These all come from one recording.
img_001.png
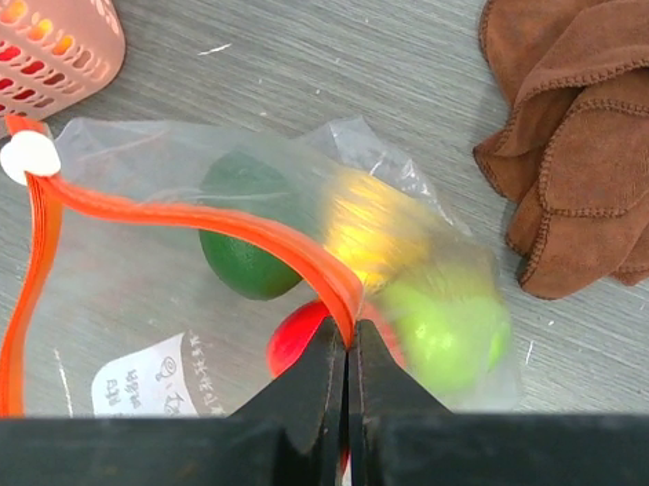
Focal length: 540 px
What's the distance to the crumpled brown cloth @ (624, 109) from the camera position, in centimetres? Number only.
30.6
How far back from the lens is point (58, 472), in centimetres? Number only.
3.3
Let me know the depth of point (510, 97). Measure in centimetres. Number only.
37.3
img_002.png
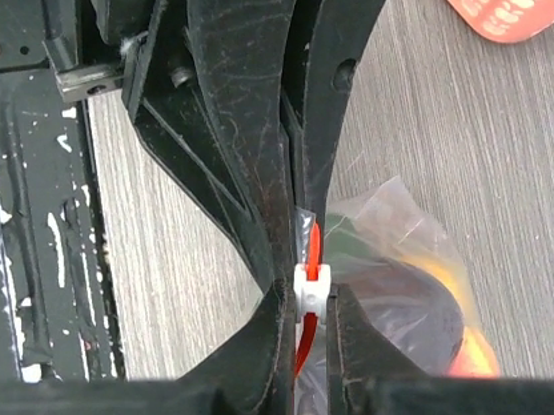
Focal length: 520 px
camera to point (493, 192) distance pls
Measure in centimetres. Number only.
37.3
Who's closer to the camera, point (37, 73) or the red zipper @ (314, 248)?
red zipper @ (314, 248)
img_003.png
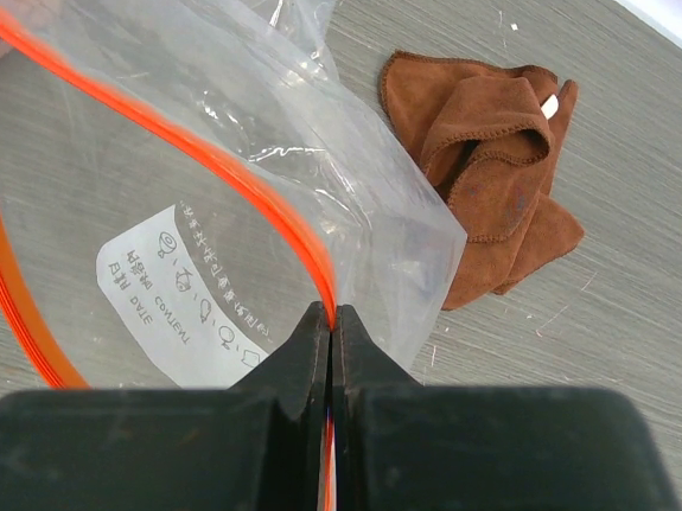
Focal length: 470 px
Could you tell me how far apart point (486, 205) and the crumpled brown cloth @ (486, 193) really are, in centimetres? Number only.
0.9
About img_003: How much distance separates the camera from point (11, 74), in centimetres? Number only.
30.2
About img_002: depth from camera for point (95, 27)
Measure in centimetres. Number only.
14.8
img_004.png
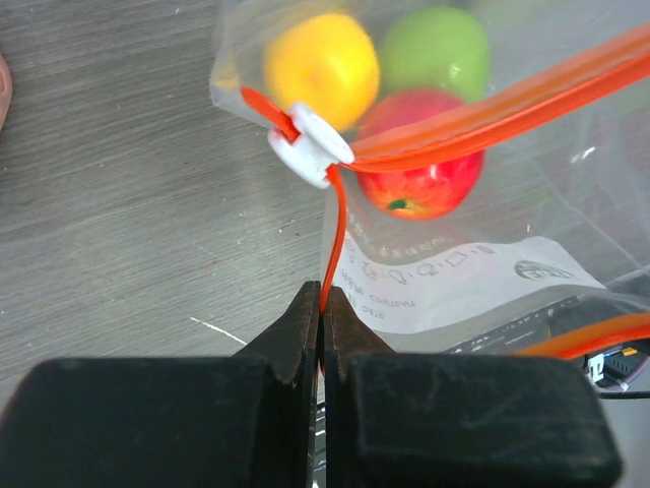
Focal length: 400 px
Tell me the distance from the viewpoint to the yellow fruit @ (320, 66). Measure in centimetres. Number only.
22.2
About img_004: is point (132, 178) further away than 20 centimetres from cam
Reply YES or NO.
YES.
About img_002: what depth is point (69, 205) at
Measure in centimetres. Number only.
36.6
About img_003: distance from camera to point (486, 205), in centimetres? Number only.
36.1
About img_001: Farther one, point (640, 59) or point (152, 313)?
point (152, 313)
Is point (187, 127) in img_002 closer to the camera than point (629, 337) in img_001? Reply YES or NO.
YES.
